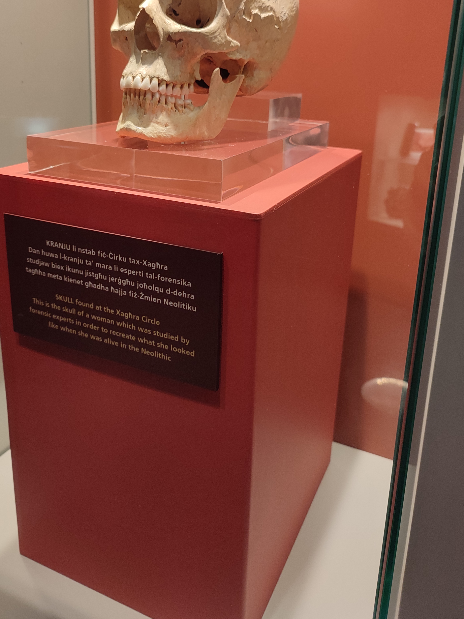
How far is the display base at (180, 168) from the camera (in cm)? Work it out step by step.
Opposite edges: (44, 176), (328, 122)
Physical span ≈ 26.9 cm
Span in pixels = √((328 - 44)² + (176 - 122)²) = 289 px
Focal length ≈ 580 px
Depth = focal length · physical span / span in pixels = 580 · 26.9 / 289 = 54.0 cm
